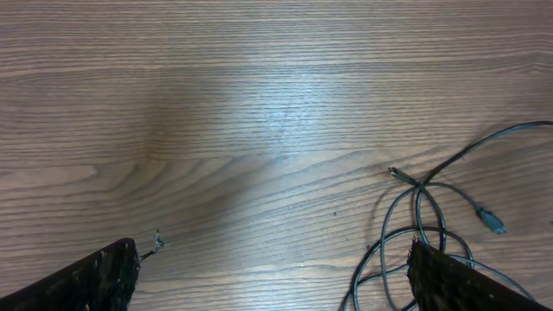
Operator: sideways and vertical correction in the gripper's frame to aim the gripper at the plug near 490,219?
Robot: right: 25.1 centimetres; down: 14.0 centimetres
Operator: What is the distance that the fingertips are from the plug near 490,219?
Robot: roughly 34.5 centimetres
